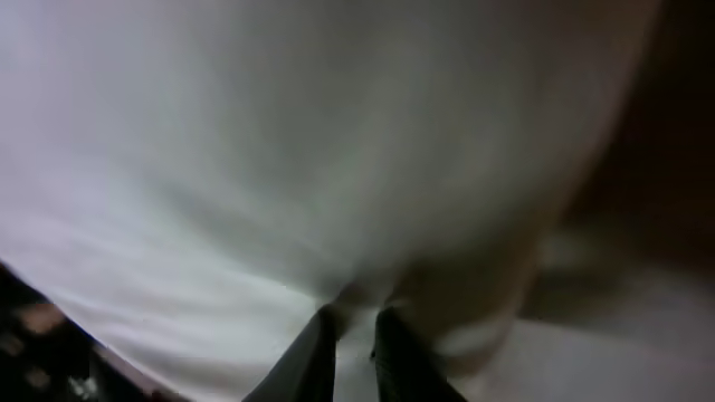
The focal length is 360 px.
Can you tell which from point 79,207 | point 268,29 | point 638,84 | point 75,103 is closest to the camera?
point 638,84

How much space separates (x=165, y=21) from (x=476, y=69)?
8.0cm

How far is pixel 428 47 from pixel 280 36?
35 millimetres

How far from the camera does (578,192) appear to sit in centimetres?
7.6

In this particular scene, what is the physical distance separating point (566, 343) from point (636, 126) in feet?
0.17

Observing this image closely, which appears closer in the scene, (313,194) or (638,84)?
(638,84)

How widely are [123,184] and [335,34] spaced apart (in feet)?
0.33

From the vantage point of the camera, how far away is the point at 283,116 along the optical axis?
9.4 cm

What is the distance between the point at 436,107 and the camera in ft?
0.26

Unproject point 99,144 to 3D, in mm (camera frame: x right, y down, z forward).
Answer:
(-89, -19, 126)

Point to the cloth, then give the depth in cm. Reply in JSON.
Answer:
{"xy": [279, 145], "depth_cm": 9.8}

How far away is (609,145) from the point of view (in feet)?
0.23

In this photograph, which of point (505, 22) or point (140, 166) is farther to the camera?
point (140, 166)

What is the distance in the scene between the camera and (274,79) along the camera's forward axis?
9.0 cm

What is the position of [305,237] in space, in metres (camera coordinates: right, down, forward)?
(-0.015, 0.011, 0.110)

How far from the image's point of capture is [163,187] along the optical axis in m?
0.12

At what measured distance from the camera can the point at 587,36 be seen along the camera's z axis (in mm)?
63

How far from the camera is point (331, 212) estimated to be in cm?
10.2
